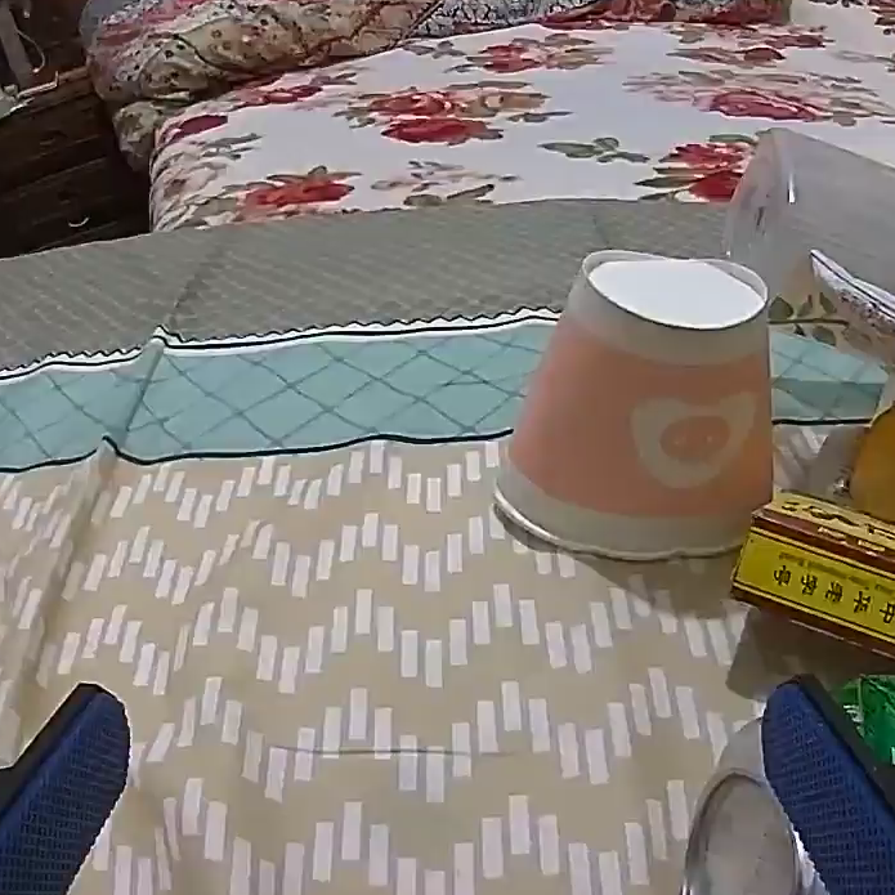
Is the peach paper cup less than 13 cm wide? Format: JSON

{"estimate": true}

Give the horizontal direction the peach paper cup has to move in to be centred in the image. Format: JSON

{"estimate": "left"}

